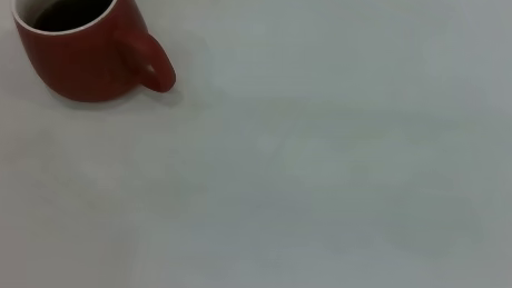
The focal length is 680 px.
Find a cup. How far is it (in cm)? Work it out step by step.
Location: (78, 53)
Edge pixels: (34, 68), (139, 7)
Span in the image = sqrt((139 - 34)**2 + (68 - 7)**2) = 121 px
Real span ~ 9.6 cm
Distance from the camera = focal length * real span / span in the image = 680 * 9.6 / 121 = 54.0 cm
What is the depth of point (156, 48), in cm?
53.8
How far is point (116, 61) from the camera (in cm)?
54.0
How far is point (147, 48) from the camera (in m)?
0.53
